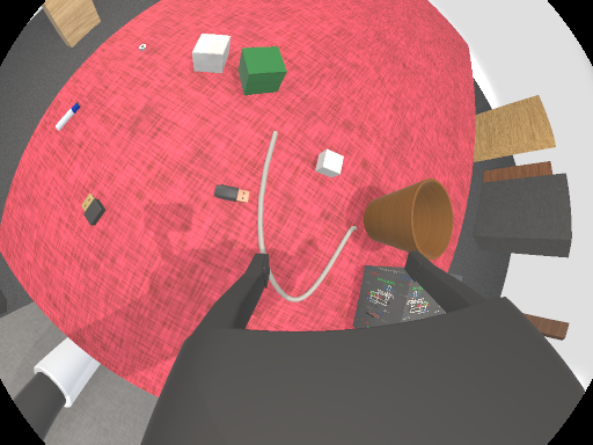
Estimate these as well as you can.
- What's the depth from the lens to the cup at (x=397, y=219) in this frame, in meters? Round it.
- ~0.19 m
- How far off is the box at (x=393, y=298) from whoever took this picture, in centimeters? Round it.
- ~20 cm
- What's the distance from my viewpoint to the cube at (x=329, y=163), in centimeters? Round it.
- ~22 cm
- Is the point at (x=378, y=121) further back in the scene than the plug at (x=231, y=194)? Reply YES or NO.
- YES
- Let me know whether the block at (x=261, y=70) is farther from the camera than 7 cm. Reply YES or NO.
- YES
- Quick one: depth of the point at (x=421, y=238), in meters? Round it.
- ~0.23 m
